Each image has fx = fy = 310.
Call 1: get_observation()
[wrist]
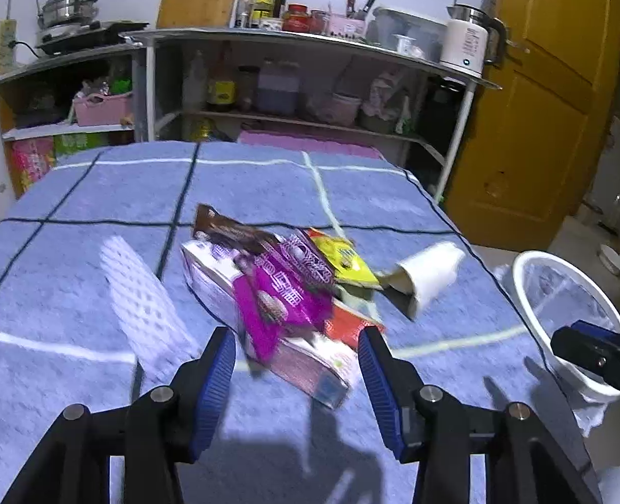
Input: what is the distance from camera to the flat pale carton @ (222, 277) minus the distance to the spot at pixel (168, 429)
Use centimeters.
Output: Estimated 13.6 cm.
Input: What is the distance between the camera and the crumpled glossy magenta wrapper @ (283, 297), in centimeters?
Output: About 16.0 cm from the camera.
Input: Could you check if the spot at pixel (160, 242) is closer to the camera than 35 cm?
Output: Yep.
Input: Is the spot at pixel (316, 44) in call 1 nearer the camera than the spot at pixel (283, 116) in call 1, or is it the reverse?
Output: The closer one is the spot at pixel (316, 44) in call 1.
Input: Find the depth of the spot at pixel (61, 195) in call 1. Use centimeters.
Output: Roughly 30.1 cm.
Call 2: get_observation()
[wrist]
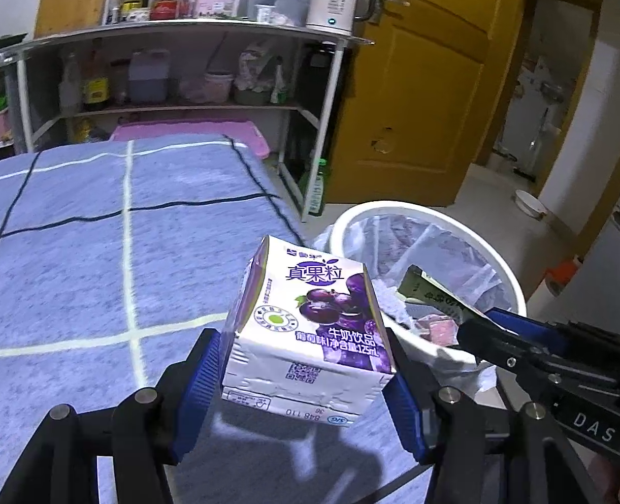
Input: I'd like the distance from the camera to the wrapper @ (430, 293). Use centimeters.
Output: That's 17.0 cm.
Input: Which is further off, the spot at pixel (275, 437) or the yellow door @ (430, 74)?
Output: It's the yellow door @ (430, 74).
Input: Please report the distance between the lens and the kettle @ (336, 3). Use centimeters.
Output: About 71.0 cm.
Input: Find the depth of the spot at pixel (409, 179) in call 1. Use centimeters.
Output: Approximately 47.3 cm.
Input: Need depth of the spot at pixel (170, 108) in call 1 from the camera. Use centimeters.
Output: Close to 99.1 cm.
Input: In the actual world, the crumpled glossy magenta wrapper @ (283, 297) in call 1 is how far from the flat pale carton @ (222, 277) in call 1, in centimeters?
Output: Around 5.9 cm, point to point.
